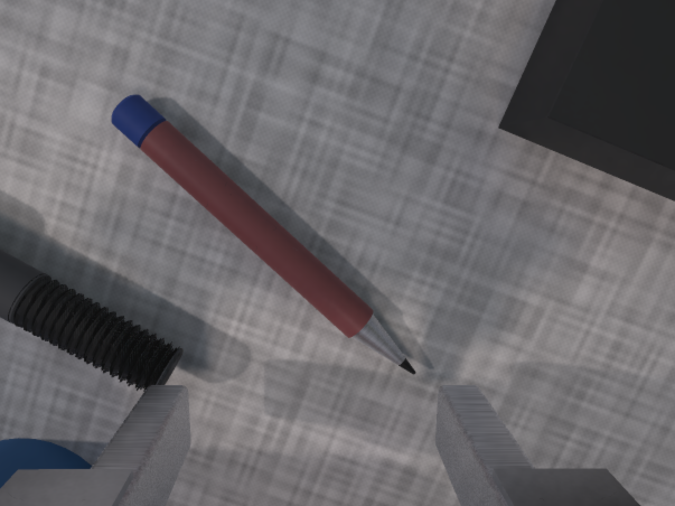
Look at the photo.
With the gripper as reference, the bolt sits to the left.
From the viewpoint of this photo, the pen is 0.13 m away.
Along the tool axis, the point at (133, 19) sits beyond the tool tip by 0.03 m.
Along where the gripper points, the separation between its tips and the point at (147, 105) is 0.02 m.
The bolt has a depth from the camera of 0.13 m.
From the end effector fingertips to the point at (65, 312) it is 0.07 m.
